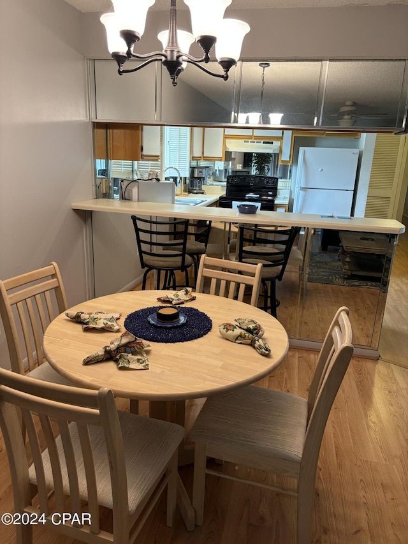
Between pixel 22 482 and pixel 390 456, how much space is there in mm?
1766

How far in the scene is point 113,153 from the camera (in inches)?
146

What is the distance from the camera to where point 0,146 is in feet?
7.64

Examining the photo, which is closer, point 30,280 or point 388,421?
point 30,280

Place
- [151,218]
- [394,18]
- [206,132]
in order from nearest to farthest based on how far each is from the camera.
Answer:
[394,18], [151,218], [206,132]

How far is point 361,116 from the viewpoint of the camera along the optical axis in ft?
9.66

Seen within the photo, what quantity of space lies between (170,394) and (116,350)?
30cm

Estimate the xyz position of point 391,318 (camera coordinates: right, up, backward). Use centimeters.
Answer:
(190, -47, -395)

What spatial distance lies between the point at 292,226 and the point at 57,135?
6.18 ft

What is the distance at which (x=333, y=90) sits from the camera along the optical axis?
2.95 meters

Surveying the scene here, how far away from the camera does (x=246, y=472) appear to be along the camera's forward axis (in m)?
1.90

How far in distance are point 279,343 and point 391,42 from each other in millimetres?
2467

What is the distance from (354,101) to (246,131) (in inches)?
116

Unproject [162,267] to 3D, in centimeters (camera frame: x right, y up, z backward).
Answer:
(-33, 4, -310)

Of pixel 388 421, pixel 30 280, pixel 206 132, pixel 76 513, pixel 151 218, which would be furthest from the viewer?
pixel 206 132

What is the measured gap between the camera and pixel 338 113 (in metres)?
2.98

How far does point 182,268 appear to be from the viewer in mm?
3141

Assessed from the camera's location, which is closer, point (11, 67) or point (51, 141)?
point (11, 67)

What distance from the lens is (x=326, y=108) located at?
2980 mm

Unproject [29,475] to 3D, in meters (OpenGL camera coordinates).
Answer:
(-0.54, -0.63, -1.21)

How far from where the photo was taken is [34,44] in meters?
2.57

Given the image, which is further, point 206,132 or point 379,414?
point 206,132

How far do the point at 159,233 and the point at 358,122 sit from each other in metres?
1.74
